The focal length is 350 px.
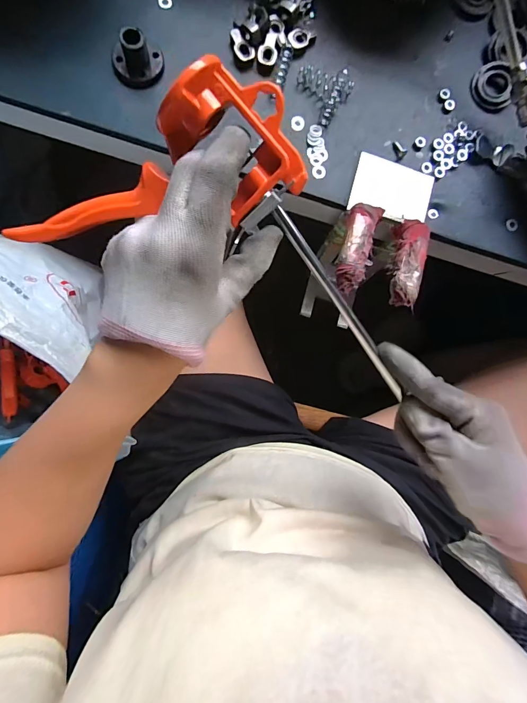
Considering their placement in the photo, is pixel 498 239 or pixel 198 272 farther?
pixel 498 239

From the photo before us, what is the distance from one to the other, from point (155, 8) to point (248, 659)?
0.50m

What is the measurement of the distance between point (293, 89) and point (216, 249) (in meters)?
0.25

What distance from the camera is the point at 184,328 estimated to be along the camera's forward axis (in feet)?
0.64

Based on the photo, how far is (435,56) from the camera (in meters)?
0.35

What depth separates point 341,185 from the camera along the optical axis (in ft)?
1.08

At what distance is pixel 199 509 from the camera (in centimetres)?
33.9

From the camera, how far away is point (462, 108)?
1.145 ft

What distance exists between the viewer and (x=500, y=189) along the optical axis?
34.8 cm

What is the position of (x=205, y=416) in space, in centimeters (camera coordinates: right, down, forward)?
(-6.6, 7.4, 39.8)

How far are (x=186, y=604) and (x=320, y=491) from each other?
17.6 cm

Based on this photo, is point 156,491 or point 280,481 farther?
point 156,491

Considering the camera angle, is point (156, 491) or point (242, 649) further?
point (156, 491)

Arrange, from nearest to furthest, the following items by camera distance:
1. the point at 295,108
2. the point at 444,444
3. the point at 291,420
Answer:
the point at 444,444, the point at 295,108, the point at 291,420

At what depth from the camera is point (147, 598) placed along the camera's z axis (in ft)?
0.69

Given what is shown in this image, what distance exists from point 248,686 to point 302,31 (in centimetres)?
49.0

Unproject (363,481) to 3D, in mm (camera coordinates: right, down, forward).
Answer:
(104, 135, 365)

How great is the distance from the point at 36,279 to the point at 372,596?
0.40 metres

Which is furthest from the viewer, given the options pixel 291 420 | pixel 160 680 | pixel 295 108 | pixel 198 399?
pixel 291 420

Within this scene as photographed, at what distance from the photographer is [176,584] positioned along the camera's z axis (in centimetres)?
21.4

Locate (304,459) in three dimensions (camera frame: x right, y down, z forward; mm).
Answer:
(42, 111, 362)

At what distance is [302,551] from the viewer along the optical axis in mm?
275

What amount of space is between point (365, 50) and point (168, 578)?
1.595ft
